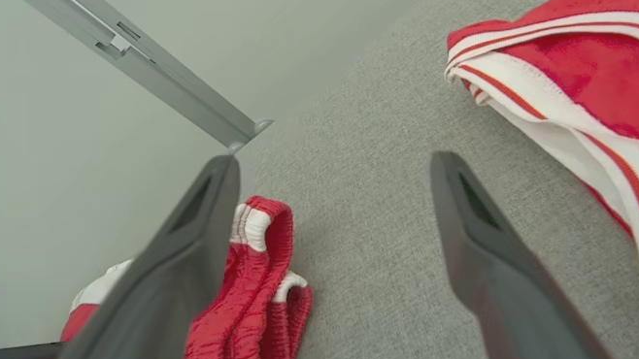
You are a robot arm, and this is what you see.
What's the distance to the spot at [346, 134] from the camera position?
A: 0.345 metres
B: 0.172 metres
A
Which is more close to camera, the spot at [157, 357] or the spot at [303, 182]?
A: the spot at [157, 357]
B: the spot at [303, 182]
A
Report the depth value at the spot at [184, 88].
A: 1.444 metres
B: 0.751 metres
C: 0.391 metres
B
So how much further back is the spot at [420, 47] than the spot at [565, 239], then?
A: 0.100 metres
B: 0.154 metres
B
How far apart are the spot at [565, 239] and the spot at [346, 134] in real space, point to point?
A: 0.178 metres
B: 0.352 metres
A
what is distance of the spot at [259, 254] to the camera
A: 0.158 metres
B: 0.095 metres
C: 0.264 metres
C
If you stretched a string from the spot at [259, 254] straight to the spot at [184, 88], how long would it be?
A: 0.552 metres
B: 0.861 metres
A
